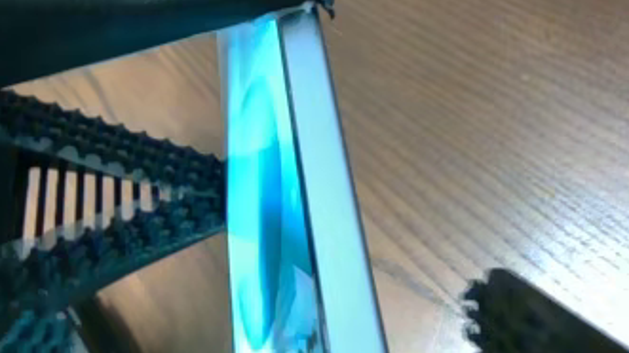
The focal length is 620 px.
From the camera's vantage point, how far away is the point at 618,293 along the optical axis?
0.738ft

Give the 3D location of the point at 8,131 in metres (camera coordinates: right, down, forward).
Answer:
(-0.081, -0.012, 0.154)

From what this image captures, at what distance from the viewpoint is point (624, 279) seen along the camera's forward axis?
223 millimetres

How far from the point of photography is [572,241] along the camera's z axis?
23.3 centimetres

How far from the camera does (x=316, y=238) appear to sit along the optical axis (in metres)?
0.076

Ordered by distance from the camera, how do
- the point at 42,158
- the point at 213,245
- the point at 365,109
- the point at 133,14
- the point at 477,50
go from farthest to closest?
the point at 213,245
the point at 365,109
the point at 477,50
the point at 42,158
the point at 133,14

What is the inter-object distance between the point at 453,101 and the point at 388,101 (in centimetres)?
3.2

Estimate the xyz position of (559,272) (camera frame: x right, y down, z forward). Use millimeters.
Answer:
(87, 34, 237)

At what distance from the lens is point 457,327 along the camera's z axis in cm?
26.7

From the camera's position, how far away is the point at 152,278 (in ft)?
1.380

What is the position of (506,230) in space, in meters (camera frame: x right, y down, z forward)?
(0.073, 0.020, 0.250)

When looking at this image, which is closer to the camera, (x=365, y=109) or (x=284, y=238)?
(x=284, y=238)

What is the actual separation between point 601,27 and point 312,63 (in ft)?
0.544

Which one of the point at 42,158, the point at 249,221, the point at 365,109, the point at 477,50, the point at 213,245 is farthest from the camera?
the point at 213,245

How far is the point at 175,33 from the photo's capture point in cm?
8.5

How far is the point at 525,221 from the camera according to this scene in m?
0.244

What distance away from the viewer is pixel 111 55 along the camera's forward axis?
0.267 feet

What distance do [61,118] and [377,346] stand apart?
0.121 metres

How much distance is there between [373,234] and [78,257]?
0.562 ft

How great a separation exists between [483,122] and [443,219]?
0.044 meters

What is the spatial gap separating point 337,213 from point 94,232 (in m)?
0.086

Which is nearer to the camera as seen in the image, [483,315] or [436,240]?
[483,315]

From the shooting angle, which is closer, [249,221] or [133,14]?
[133,14]
